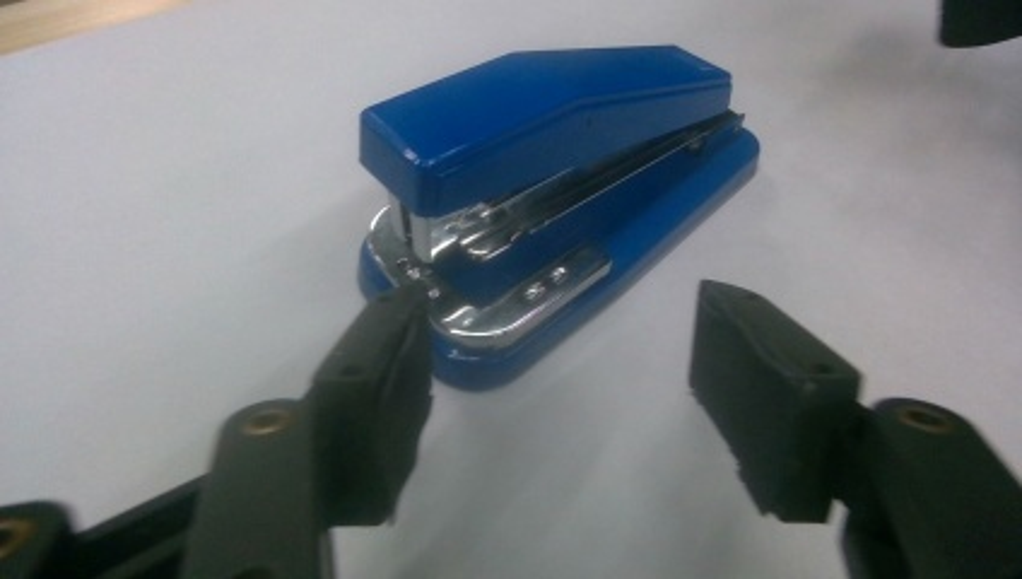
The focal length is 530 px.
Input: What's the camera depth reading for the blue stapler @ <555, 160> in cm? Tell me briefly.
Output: Depth: 11.4 centimeters.
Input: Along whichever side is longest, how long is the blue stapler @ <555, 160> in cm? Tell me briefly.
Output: About 11.1 centimeters.
